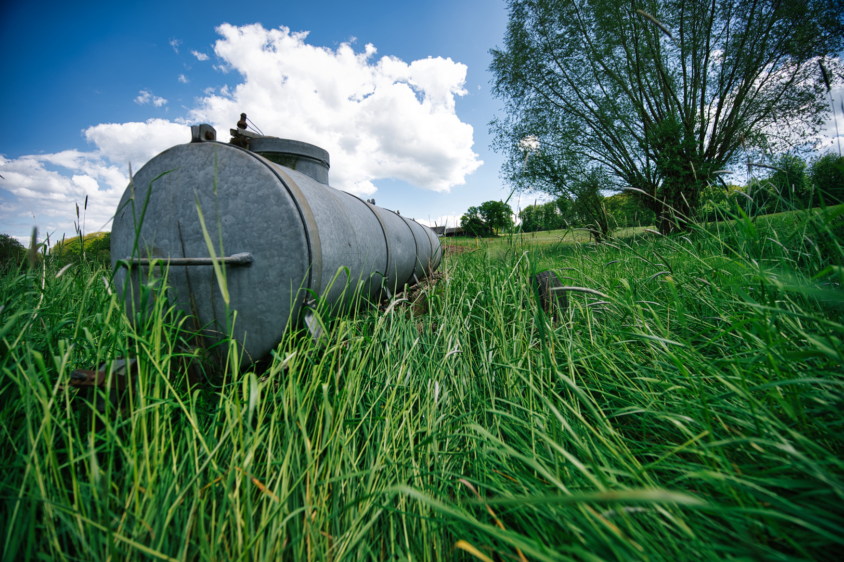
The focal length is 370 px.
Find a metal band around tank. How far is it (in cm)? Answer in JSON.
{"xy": [306, 220], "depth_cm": 212.9}
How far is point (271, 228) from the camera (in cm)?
212.0
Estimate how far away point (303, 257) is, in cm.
210.7
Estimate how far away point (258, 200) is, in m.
2.133
